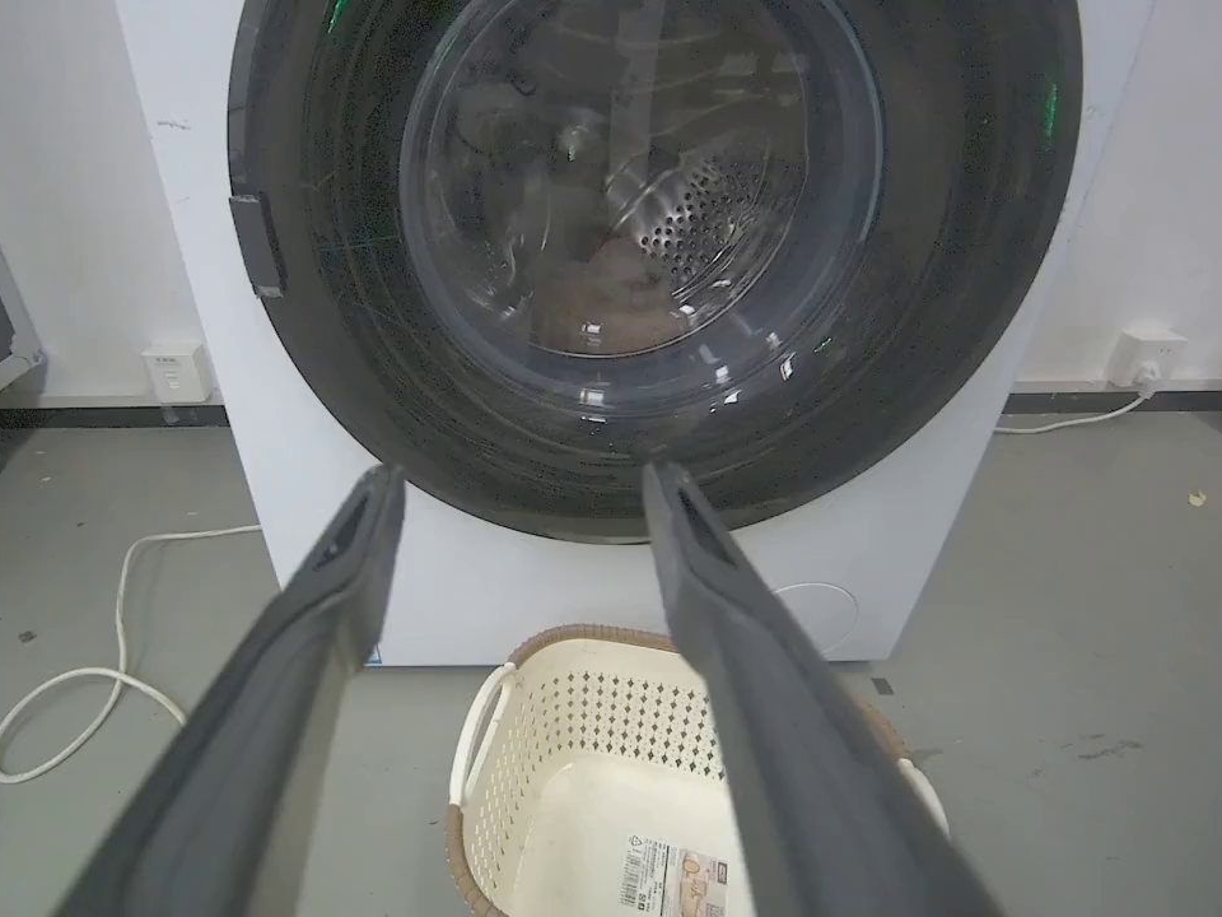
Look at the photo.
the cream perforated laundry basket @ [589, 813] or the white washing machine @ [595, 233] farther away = cream perforated laundry basket
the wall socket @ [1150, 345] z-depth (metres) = 1.019
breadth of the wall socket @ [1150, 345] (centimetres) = 10.6
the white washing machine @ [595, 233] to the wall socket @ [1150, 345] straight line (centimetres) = 115.9
